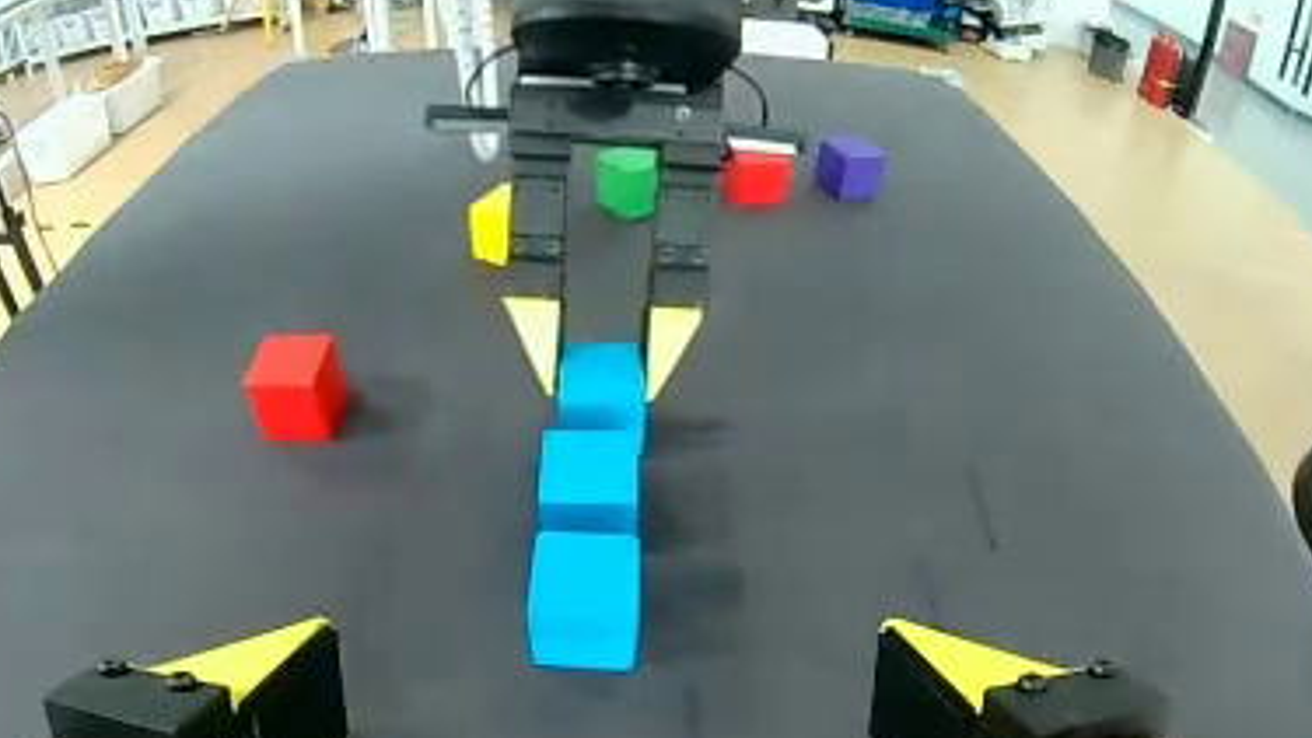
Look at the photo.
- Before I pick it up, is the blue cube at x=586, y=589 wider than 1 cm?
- Yep
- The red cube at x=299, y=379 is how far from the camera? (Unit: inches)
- The depth is 10.0 in.
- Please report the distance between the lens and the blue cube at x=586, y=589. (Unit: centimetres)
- The blue cube at x=586, y=589 sits about 19.5 cm away.
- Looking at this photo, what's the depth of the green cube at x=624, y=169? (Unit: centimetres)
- Close to 39.0 cm.
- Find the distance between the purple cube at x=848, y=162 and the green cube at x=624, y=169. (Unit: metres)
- approx 0.136 m
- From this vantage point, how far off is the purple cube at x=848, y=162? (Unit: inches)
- About 16.4 in from the camera.
